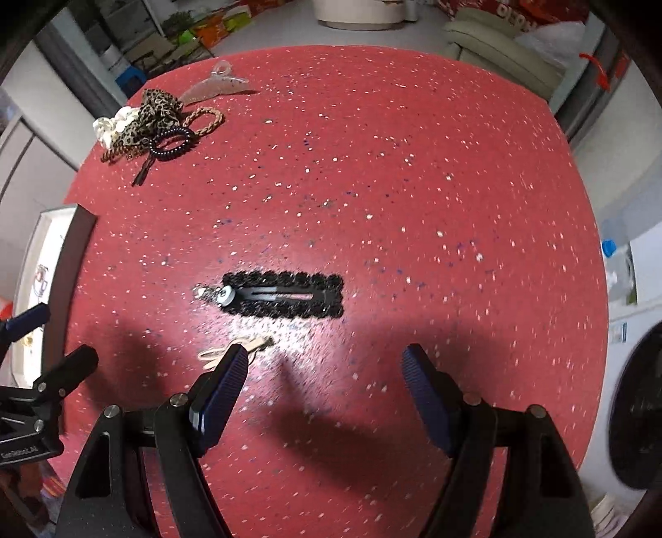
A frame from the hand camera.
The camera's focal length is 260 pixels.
What's the grasp width for the black beaded hair clip located at (x=269, y=294)? Report lengths in millimetres. Roughly is fine.
That'd be about 29 millimeters.
Distance of the black beaded hair clip located at (x=269, y=294) from the lens? Report lengths in millimetres. Roughly is fine.
I'd estimate 158 millimeters.
